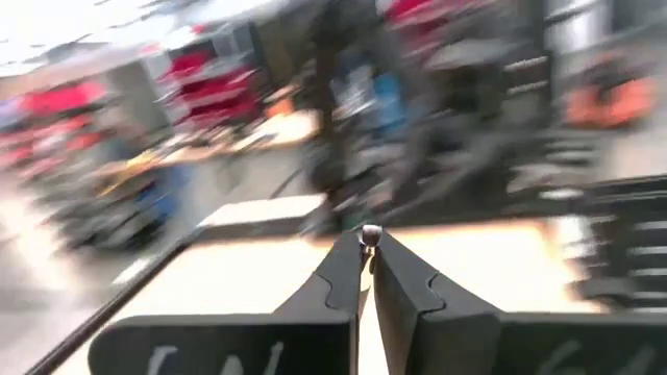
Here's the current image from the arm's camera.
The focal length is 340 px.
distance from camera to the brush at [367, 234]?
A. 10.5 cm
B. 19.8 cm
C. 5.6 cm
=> A
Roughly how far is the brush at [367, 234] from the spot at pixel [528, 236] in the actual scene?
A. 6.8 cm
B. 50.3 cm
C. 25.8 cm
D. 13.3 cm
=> B
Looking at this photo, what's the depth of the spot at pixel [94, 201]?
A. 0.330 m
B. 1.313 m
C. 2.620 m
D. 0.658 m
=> C
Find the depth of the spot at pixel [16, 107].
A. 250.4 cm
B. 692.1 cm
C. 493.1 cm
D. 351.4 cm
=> A
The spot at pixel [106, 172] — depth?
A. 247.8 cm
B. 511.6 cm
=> A
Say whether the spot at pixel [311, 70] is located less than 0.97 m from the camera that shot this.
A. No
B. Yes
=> B
